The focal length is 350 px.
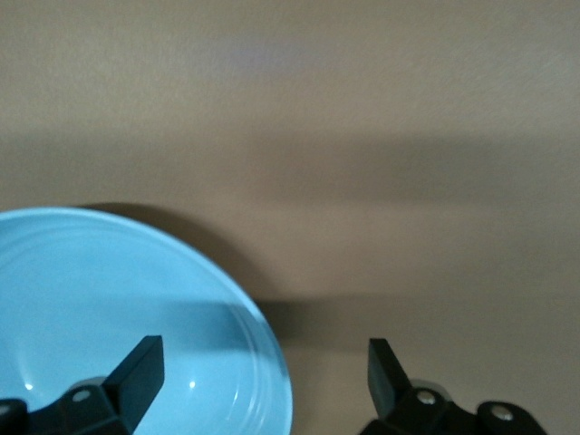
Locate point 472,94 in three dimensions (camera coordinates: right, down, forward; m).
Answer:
(0.079, -0.054, 0.152)

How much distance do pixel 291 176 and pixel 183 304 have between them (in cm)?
8.3

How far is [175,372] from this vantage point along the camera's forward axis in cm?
18.8

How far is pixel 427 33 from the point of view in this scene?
0.145 m

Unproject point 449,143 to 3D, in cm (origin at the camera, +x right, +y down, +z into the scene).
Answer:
(7.1, -3.4, 15.7)

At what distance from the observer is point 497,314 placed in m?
0.180

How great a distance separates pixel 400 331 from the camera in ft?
0.602

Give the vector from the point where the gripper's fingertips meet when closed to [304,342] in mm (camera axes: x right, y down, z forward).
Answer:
(17, 6, 23)

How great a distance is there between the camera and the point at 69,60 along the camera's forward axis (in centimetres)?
15.1

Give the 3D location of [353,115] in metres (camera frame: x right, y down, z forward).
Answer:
(0.027, -0.046, 0.155)

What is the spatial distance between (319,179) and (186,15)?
90 millimetres

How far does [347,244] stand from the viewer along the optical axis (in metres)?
0.171

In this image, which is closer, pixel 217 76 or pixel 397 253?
pixel 217 76

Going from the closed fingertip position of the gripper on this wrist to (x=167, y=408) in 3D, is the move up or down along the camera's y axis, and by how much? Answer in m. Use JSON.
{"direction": "down", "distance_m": 0.046}

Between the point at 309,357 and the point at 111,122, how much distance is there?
153 millimetres

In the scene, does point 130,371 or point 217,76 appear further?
point 217,76

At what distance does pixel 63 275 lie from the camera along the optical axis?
0.172m

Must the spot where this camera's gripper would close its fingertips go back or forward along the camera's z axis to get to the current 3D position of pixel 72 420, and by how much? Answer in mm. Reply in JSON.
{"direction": "back", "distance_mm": 68}

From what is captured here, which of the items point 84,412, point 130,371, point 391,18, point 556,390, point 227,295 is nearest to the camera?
point 84,412

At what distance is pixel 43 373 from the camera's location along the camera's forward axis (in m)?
0.190

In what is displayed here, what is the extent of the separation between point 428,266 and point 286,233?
0.072 meters

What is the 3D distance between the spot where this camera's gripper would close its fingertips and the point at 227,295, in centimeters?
3.1

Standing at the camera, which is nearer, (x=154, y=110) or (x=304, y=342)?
(x=154, y=110)

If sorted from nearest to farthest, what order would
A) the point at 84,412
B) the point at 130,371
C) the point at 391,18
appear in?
1. the point at 84,412
2. the point at 130,371
3. the point at 391,18

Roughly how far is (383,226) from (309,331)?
2.66 inches

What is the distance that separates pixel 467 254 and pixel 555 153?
0.195ft

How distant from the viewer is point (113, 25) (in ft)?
0.481
